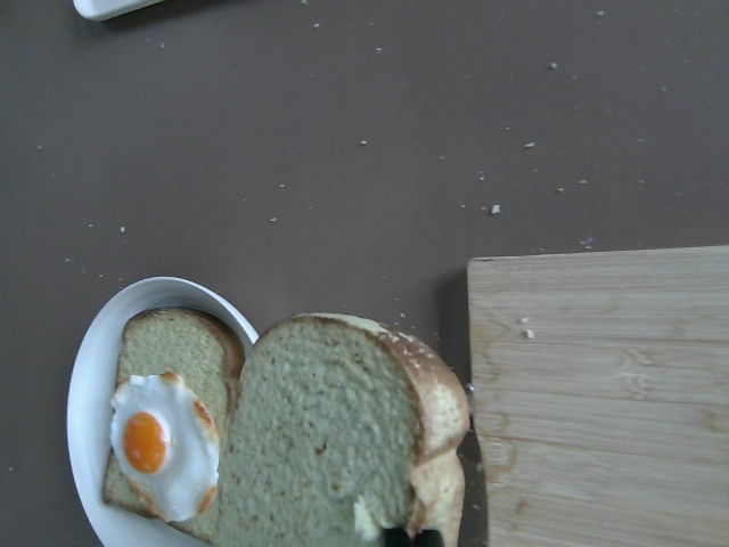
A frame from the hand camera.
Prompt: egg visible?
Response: yes

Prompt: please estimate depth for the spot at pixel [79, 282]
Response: The depth is 17 inches.

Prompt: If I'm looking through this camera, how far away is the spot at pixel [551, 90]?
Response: I'd say 10 inches.

